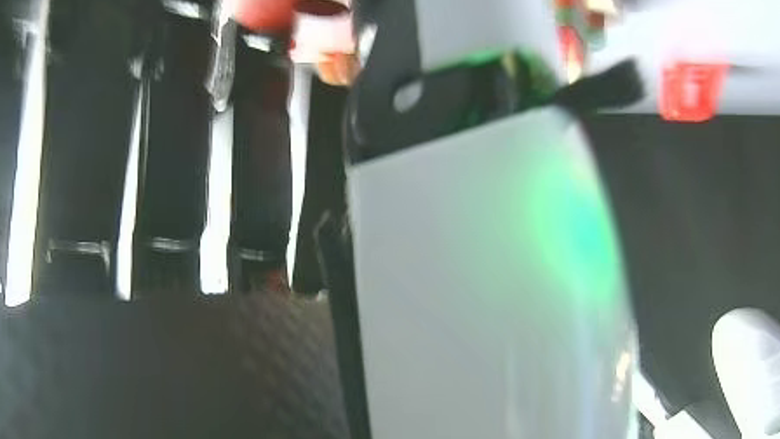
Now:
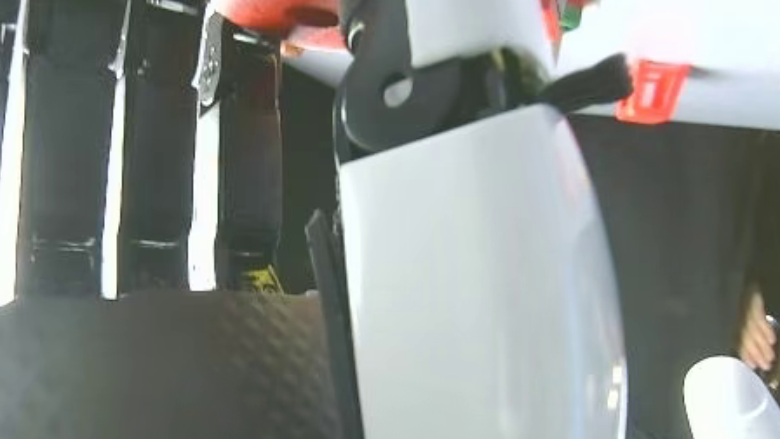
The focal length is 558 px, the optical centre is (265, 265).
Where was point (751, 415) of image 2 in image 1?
out of view
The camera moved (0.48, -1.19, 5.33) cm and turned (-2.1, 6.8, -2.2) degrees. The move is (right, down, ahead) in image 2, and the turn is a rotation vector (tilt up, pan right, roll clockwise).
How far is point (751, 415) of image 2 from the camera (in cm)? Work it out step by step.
Same point in image 1: out of view, so can't triangulate
Depth by eye ≈ 22.2 cm
